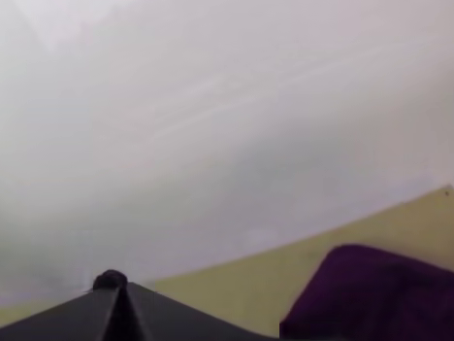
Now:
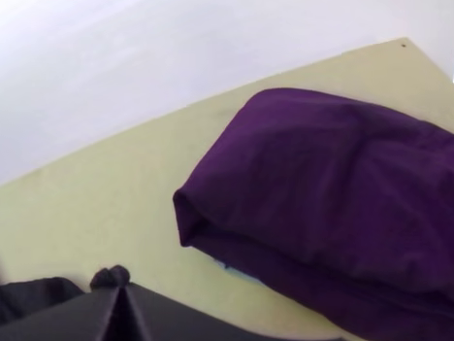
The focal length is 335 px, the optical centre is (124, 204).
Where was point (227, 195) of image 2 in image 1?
[314, 326]
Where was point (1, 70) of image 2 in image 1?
[135, 196]
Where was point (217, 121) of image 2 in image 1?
[306, 263]
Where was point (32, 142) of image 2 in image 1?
[149, 255]
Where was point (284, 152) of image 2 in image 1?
[351, 299]
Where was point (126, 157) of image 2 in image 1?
[237, 285]
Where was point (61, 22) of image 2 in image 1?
[191, 168]
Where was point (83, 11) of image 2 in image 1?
[210, 161]
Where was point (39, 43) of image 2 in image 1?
[171, 181]
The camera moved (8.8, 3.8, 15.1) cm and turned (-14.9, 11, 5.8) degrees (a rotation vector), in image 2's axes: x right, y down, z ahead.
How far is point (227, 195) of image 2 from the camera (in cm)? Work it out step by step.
Match in image 1: (314, 326)
Lens distortion: too large to triangulate
Estimated depth ≈ 24.3 cm
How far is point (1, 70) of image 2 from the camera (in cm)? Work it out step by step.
Match in image 1: (135, 196)
Lens distortion: too large to triangulate
Estimated depth ≈ 49.6 cm
